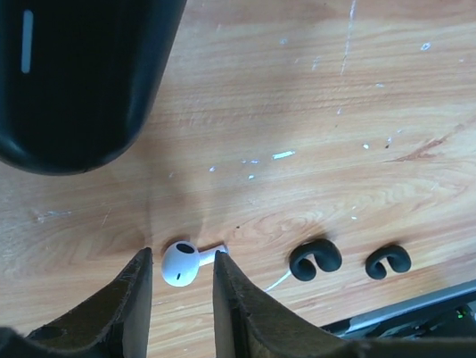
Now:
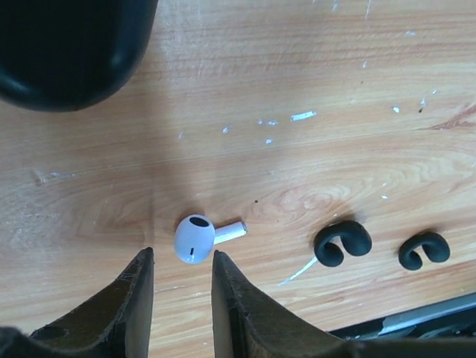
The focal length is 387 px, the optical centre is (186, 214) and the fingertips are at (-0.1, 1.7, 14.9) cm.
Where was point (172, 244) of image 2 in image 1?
[159, 267]
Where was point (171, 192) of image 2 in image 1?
[159, 223]
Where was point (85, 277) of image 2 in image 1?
[75, 298]
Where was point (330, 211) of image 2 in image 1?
[304, 231]
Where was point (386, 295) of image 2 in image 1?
[353, 299]
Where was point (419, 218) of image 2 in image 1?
[384, 233]
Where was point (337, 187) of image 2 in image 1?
[311, 212]
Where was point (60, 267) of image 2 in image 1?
[51, 291]
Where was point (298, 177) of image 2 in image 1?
[276, 205]
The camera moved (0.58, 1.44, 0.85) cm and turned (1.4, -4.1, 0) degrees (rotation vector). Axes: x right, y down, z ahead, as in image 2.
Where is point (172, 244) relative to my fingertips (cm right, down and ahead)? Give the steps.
Match in image 1: (159, 267)
Lens distortion: small
With the camera's turn undone = (159, 267) rotated by (-1.4, 4.1, 0) degrees = (187, 277)
Parallax in y = 277 - 244 = 33 px
Pixels from centre = 277 - 214 = 63 px
Depth = (focal length × move down - pixels from centre × move ahead) / parallax = (387 × 1.44 - 63 × 0.85) / 33 = (557.28 - 53.55) / 33 = 503.73 / 33 = 15.3 cm
Right of the camera = (x - centre x) × depth / focal length = (172 - 186) × 15.3 / 387 = -0.6 cm
Down from the camera = (y - centre y) × depth / focal length = (244 - 214) × 15.3 / 387 = 1.2 cm
From the fingertips = (right, down, depth) - fingertips = (-0.6, 1.2, 15.3) - (-0.1, 1.7, 14.9) = (-0.5, -0.5, 0.4) cm
Between the fingers? maybe
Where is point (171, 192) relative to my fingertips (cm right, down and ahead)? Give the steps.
Match in image 1: (159, 223)
Lens distortion: small
With the camera's turn undone = (159, 223) rotated by (-1.4, 4.1, 0) degrees = (187, 232)
Parallax in y = 232 - 192 = 40 px
Pixels from centre = 232 - 214 = 18 px
Depth = (focal length × move down - pixels from centre × move ahead) / parallax = (387 × 1.44 - 18 × 0.85) / 40 = (557.28 - 15.3) / 40 = 541.98 / 40 = 13.5 cm
Right of the camera = (x - centre x) × depth / focal length = (171 - 186) × 13.5 / 387 = -0.5 cm
Down from the camera = (y - centre y) × depth / focal length = (192 - 214) × 13.5 / 387 = -0.8 cm
From the fingertips = (right, down, depth) - fingertips = (-0.5, -0.8, 13.5) - (-0.1, 1.7, 14.9) = (-0.4, -2.5, -1.4) cm
Between the fingers? no
